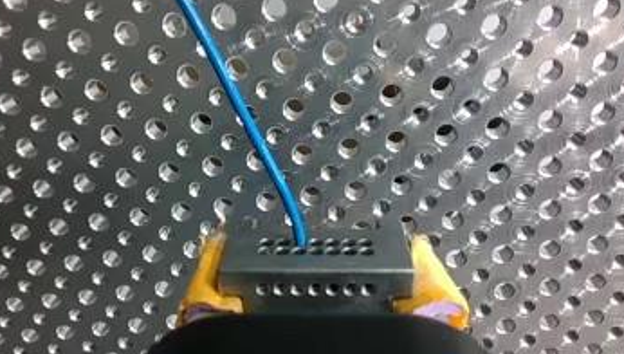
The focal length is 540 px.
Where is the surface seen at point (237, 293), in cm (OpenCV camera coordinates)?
(-1.6, 2.5, 11.5)

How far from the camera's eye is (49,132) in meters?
0.23

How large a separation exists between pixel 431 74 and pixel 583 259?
11.1 cm

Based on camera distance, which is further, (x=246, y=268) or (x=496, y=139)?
(x=496, y=139)

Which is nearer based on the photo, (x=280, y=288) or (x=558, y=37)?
(x=280, y=288)

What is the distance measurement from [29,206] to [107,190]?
4.1 centimetres

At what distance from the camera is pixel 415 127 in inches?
8.81

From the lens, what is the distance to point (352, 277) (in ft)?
0.37

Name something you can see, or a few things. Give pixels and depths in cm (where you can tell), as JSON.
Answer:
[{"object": "grey connector", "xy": [318, 255], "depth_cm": 11.8}, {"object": "blue cable", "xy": [229, 85]}]

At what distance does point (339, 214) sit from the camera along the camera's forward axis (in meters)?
0.24

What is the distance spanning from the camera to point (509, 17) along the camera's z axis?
20.4 centimetres

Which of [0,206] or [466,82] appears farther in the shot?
[0,206]

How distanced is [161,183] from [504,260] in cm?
15.9

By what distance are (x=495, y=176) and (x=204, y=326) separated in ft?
0.58

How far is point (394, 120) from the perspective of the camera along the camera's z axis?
22.3cm

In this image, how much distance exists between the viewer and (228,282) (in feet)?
0.37

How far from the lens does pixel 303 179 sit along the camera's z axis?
0.24 m

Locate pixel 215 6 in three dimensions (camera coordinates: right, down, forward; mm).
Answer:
(-37, -65, 209)
